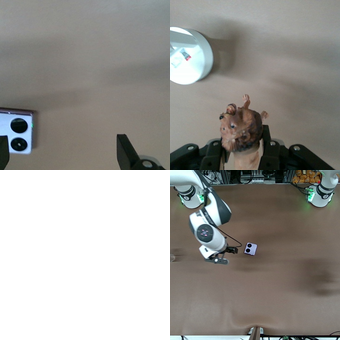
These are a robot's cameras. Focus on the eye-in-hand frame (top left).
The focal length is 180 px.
For the fingertips to be even with the phone at (12, 131), the arm must advance 0.154 m.
The left/right gap between the gripper fingers and the phone at (12, 131) measures 0.098 m to the left.
